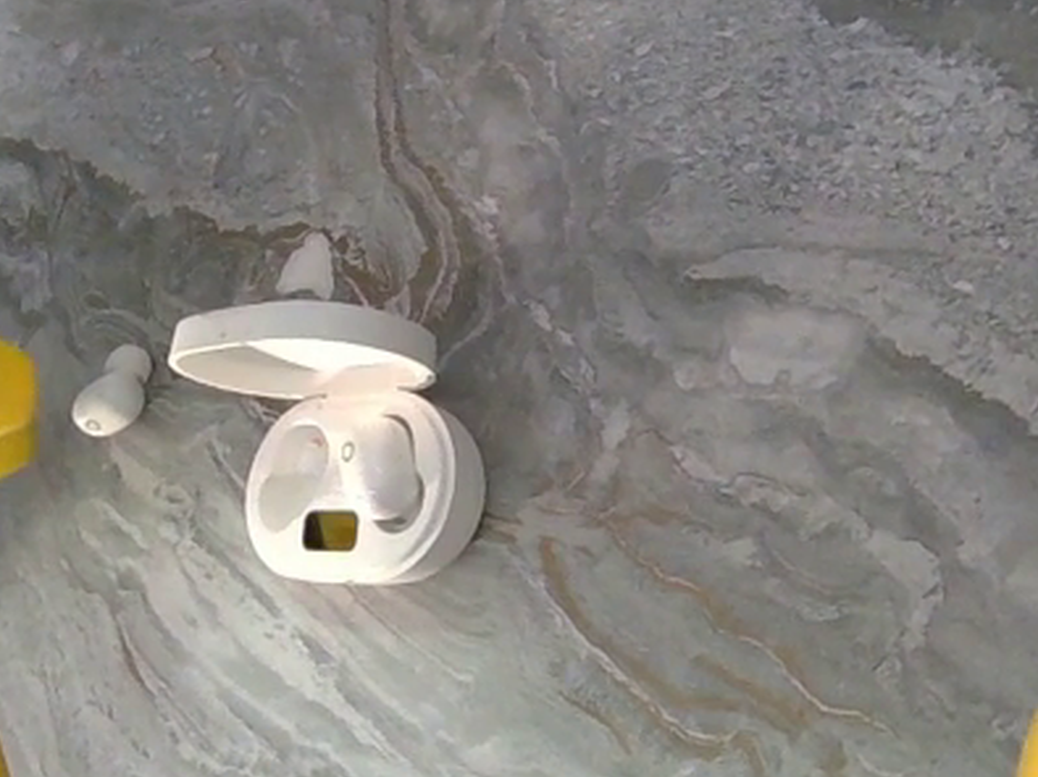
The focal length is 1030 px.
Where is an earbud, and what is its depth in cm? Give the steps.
Pixel: (114, 400)
Opposite edges: (88, 432), (147, 355)
Size in pixels = sqrt((147 - 88)^2 + (432 - 355)^2) = 97 px
Real size ≈ 2.7 cm
Distance from the camera = focal length * real size / size in pixels = 1030 * 2.7 / 97 = 28.7 cm
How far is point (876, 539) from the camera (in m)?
0.169
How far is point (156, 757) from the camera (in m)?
0.254
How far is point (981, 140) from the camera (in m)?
0.176
